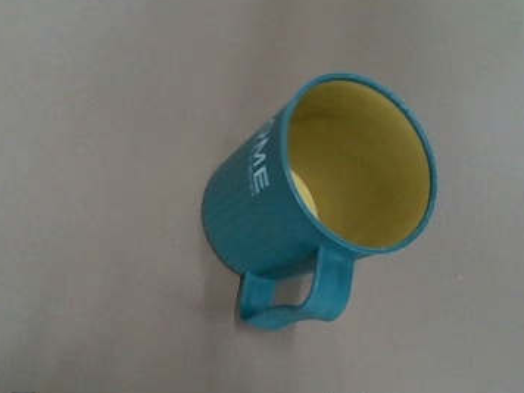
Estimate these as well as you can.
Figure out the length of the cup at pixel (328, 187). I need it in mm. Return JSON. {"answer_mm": 116}
